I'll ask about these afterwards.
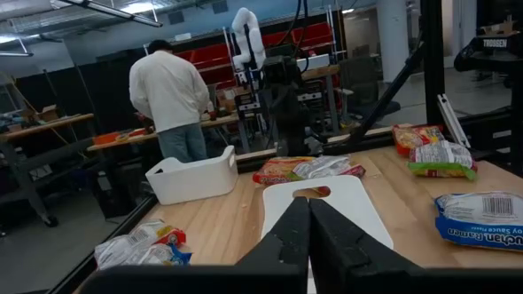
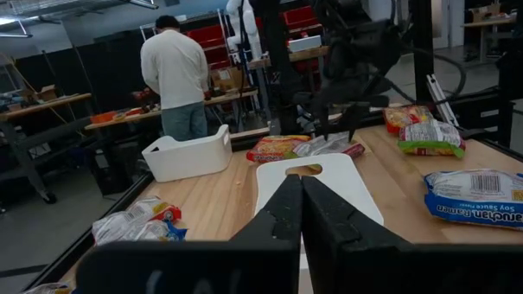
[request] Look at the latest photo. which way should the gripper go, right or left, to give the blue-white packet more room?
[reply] Left.
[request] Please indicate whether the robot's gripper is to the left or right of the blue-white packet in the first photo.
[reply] Left.
